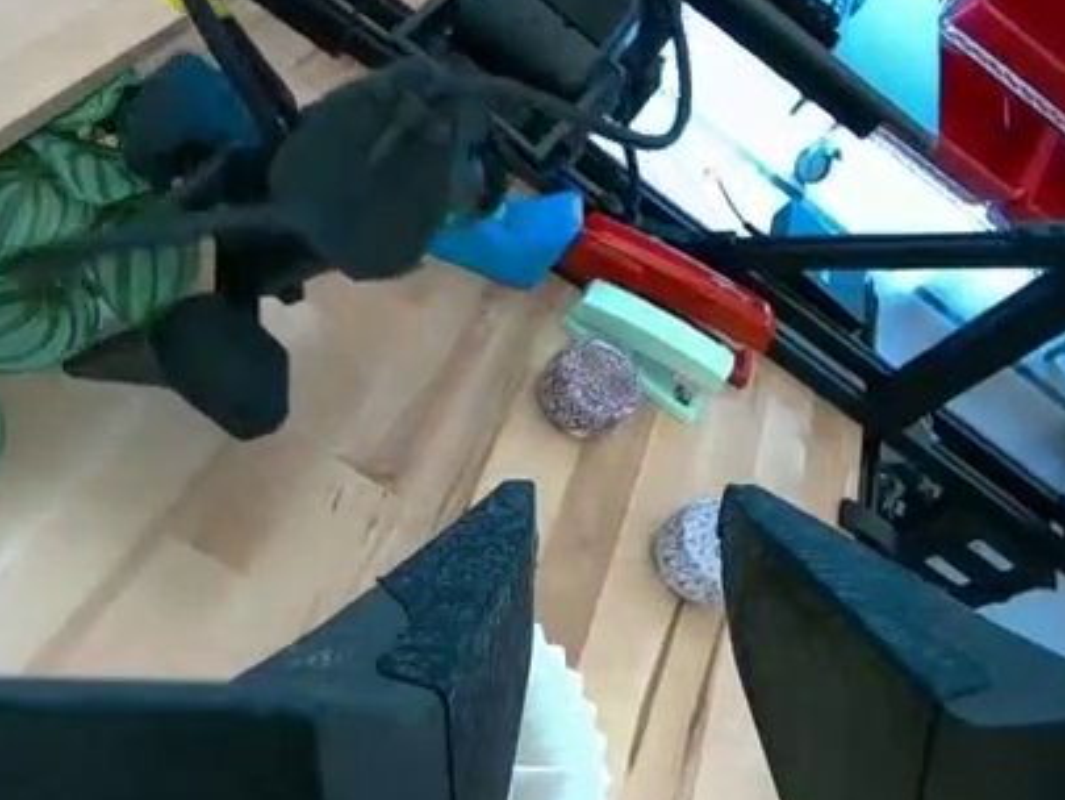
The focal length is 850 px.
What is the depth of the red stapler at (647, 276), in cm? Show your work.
Real size: about 16.2 cm
Opposite edges: (582, 234), (763, 352)
Size in the image = sqrt((763 - 582)^2 + (352 - 234)^2) = 216 px
Depth = focal length * real size / size in the image = 850 * 16.2 / 216 = 63.8 cm
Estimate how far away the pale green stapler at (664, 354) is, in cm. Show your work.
Real size: about 10.9 cm
Opposite edges: (587, 292), (710, 391)
Size in the image = sqrt((710 - 587)^2 + (391 - 292)^2) = 158 px
Depth = focal length * real size / size in the image = 850 * 10.9 / 158 = 58.6 cm
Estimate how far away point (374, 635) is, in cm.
6.5
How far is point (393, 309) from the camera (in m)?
0.540
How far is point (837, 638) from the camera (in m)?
0.067
